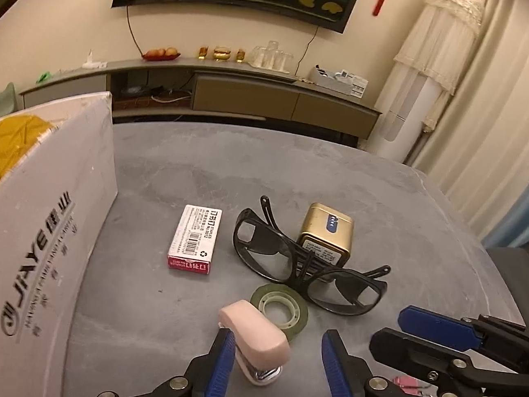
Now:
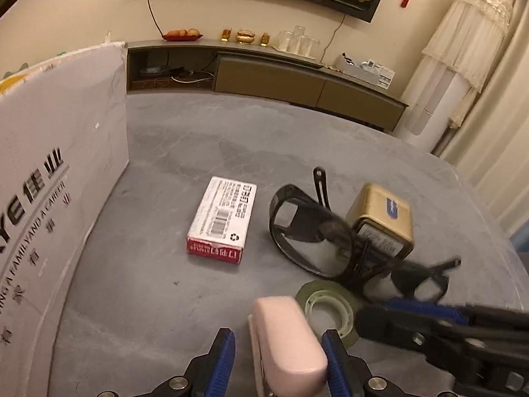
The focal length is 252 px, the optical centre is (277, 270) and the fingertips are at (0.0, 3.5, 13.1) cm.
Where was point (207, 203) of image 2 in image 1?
[182, 228]
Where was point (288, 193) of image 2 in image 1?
[245, 215]
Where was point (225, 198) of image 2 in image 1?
[196, 222]
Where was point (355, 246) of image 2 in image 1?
[298, 257]
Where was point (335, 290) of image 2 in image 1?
[284, 291]
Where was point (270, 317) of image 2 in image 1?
[235, 317]
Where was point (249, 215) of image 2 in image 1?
[215, 235]
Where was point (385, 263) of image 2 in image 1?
[323, 269]
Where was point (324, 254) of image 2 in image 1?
[277, 263]
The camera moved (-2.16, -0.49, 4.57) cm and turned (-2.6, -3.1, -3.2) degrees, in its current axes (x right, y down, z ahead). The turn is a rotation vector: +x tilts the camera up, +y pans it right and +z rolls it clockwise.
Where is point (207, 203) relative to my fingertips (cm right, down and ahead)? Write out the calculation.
Match in image 1: (182, 228)
Lens distortion: small
With the camera's turn undone = (182, 228) rotated by (2.6, 3.1, 3.2) degrees = (199, 212)
Disparity in y = 212 - 203 = 9 px, too small to triangulate
Estimated depth: about 16.9 cm
Right of the camera: about -5.0 cm
Down from the camera: about -4.7 cm
Offset = (right, down, depth) - fingertips = (-5.0, -4.7, 16.9) - (0.0, 3.5, 13.1) = (-5.0, -8.2, 3.8) cm
Between the fingers? no
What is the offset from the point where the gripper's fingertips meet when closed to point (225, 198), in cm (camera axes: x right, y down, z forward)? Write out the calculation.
Match in image 1: (196, 222)
Lens distortion: too large to triangulate
Estimated depth: about 17.6 cm
Right of the camera: about -3.8 cm
Down from the camera: about -5.3 cm
Offset = (right, down, depth) - fingertips = (-3.8, -5.3, 17.6) - (0.0, 3.5, 13.1) = (-3.8, -8.8, 4.5) cm
Between the fingers? no
